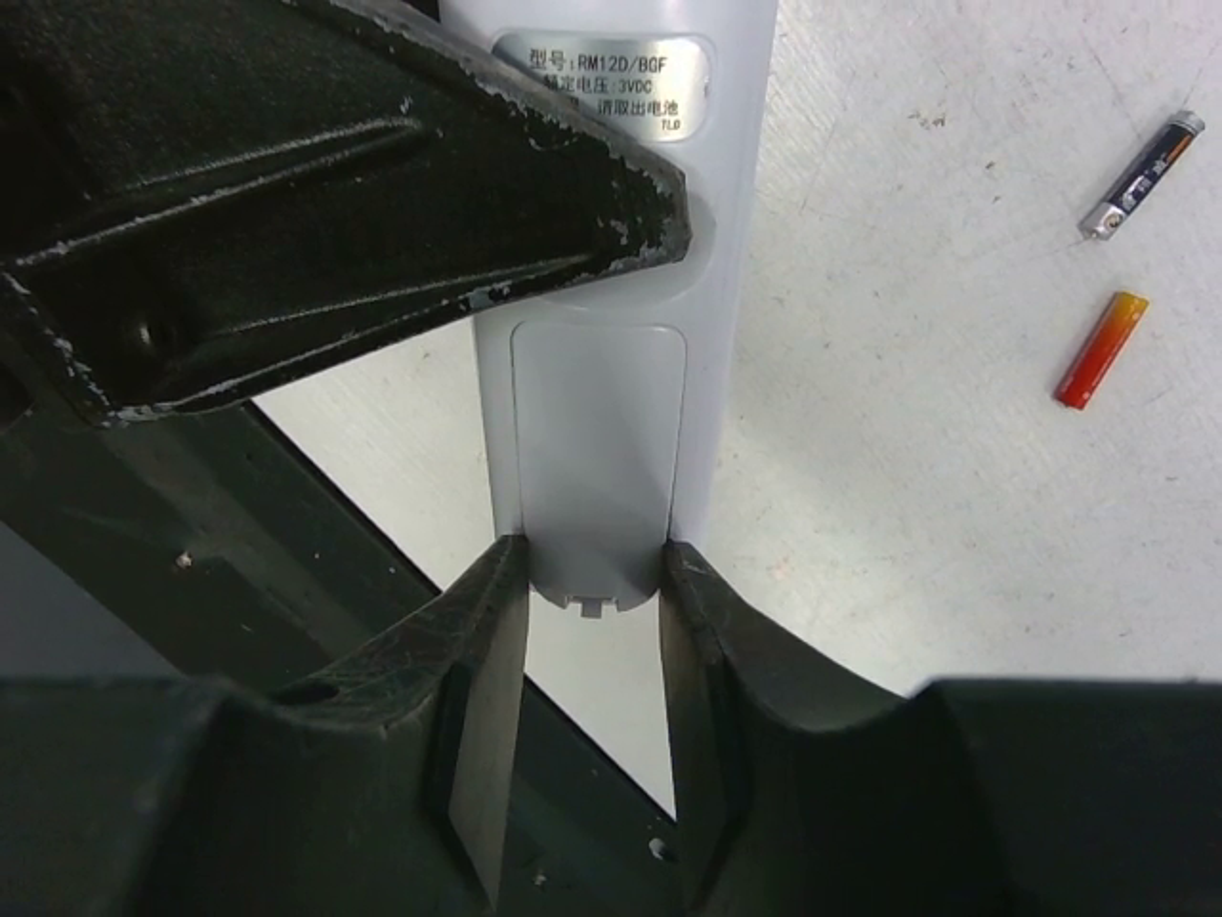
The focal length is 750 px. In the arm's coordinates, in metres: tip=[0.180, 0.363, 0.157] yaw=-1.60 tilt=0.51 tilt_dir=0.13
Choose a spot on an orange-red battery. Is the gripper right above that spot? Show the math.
Orange-red battery: pixel (1127, 306)
Spot straight below the gripper: (592, 550)
Offset right in the picture ≈ 0.173 m
Offset up in the picture ≈ 0.027 m
Picture right, in the arm's axes = (cos(yaw), sin(yaw)) = (cos(-1.60), sin(-1.60)) = (-0.029, -1.000)
Picture up, in the arm's axes = (-sin(yaw), cos(yaw)) = (1.000, -0.029)
Move = offset right · picture right + offset up · picture up = 0.173 · (-0.029, -1.000) + 0.027 · (1.000, -0.029) = (0.022, -0.174) m
Target = tip + move = (0.180, 0.363) + (0.022, -0.174) = (0.202, 0.189) m
Length of the move = √(0.022² + (-0.174)²) = 0.175 m
Lined up (within 0.02 m)? 0.175 ≥ 0.02, so no
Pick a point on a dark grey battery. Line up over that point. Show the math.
Dark grey battery: pixel (1148, 170)
Spot straight below the gripper: (592, 550)
Offset right in the picture ≈ 0.168 m
Offset up in the picture ≈ 0.072 m
Picture right, in the arm's axes = (cos(yaw), sin(yaw)) = (cos(-1.60), sin(-1.60)) = (-0.029, -1.000)
Picture up, in the arm's axes = (-sin(yaw), cos(yaw)) = (1.000, -0.029)
Move = offset right · picture right + offset up · picture up = 0.168 · (-0.029, -1.000) + 0.072 · (1.000, -0.029) = (0.067, -0.170) m
Target = tip + move = (0.180, 0.363) + (0.067, -0.170) = (0.247, 0.193) m
Length of the move = √(0.067² + (-0.170)²) = 0.183 m
Lined up already (within 0.02 m)? 0.183 ≥ 0.02, so no
